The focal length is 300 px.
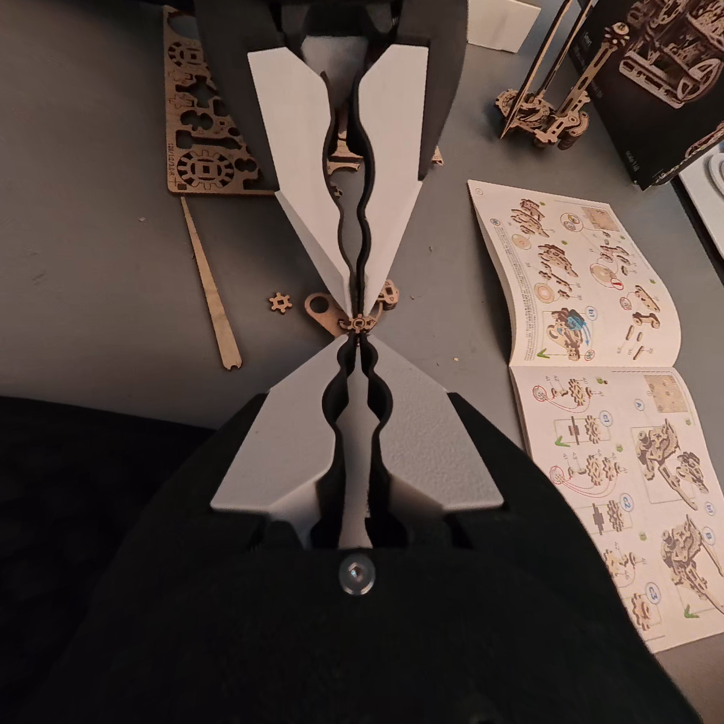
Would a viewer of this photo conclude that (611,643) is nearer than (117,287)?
Yes

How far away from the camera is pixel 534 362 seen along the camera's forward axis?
7.64 inches

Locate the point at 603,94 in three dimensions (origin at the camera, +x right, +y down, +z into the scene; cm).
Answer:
(24.3, -26.9, 30.5)

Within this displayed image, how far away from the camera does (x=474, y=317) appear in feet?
0.647

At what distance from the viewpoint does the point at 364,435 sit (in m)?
0.157

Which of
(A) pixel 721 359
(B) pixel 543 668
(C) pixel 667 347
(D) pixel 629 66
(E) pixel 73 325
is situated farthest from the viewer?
(D) pixel 629 66

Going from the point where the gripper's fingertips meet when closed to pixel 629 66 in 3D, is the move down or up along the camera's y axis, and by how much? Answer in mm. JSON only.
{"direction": "up", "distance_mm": 261}

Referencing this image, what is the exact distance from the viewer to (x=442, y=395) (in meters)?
0.095

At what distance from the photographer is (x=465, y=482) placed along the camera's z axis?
6.9 cm

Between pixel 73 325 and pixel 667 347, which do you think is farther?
pixel 667 347

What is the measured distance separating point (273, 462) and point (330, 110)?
0.122 meters

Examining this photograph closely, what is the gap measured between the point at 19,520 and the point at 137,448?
0.038 m

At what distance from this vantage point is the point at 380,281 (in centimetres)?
14.5

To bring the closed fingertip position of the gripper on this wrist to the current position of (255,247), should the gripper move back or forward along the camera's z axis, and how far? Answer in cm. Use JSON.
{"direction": "forward", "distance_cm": 2.2}

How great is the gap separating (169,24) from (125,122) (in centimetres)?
9.9

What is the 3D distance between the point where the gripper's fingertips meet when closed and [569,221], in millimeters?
213

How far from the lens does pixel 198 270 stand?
0.163m

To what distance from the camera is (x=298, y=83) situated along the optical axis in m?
0.106

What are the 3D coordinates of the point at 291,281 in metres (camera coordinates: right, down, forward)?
(-0.040, -0.046, 0.174)

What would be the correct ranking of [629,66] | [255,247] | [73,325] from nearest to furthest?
[73,325] → [255,247] → [629,66]

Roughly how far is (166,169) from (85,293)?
0.087m

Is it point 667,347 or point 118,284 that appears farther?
point 667,347

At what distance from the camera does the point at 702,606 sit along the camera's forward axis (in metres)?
0.171

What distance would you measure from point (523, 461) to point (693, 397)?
0.817 ft

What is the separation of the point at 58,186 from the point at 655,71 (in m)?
0.456

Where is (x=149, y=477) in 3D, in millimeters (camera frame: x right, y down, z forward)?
(-80, 43, 113)

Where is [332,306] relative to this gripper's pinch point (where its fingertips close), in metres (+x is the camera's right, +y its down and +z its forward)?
(-0.015, -0.017, 0.013)
